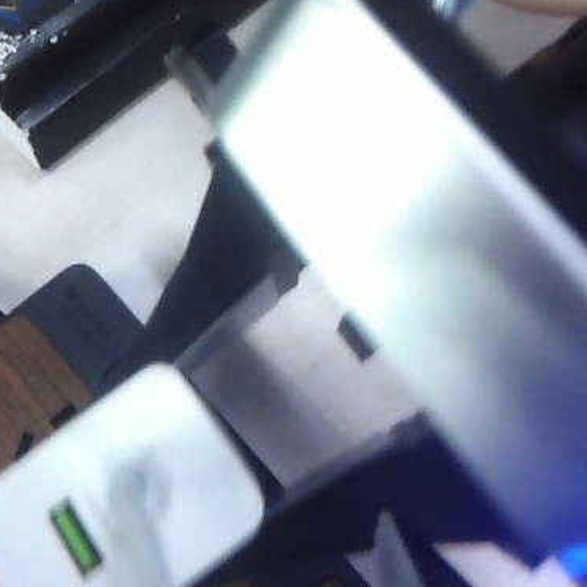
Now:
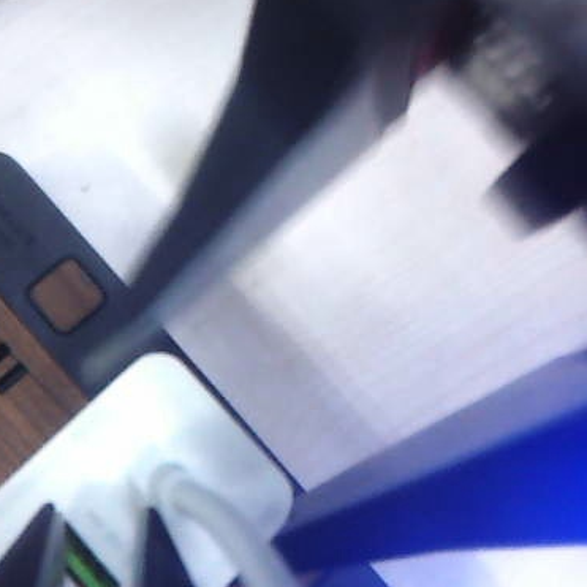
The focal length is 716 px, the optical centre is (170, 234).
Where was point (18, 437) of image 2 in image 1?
hidden
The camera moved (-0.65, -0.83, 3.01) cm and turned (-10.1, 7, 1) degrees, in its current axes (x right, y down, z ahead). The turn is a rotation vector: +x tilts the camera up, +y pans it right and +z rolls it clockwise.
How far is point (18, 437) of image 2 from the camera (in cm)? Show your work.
Same point in image 1: hidden, so can't triangulate
Estimated depth ≈ 17.4 cm
